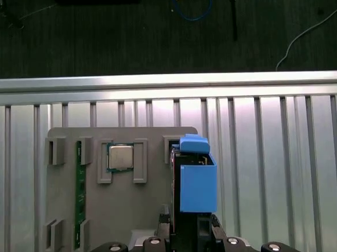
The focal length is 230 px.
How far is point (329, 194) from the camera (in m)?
0.333
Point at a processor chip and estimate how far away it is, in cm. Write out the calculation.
Location: (122, 156)
Edges: (108, 157), (133, 157)
Size in the image = 133 − 108 = 25 px
Actual size ≈ 3.2 cm
Depth = focal length × actual size / size in the image = 230 × 3.2 / 25 = 29.4 cm
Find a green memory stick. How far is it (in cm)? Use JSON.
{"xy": [80, 186], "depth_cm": 29.3}
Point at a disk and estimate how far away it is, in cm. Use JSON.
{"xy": [197, 189], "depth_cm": 12.7}
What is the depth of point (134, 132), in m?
0.316
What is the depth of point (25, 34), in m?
1.137
